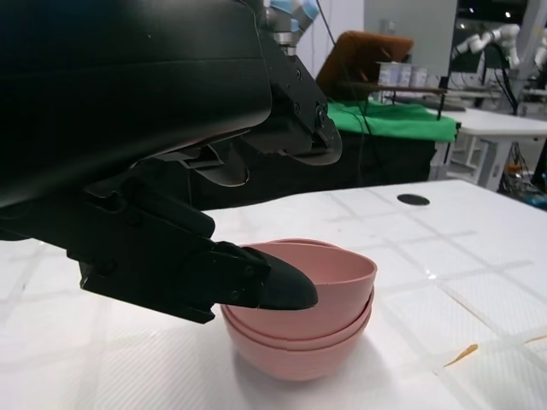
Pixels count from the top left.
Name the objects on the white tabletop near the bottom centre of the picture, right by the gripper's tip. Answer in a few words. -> Stacked pink bowls
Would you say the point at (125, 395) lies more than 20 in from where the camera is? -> No.
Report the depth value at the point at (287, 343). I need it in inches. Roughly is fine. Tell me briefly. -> Roughly 9 in.
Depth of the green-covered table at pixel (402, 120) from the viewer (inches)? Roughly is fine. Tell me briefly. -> Roughly 39 in.
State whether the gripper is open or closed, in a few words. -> Open, at least partly
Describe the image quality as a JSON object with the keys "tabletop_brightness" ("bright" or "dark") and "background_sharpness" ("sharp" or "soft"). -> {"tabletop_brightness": "bright", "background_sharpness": "soft"}
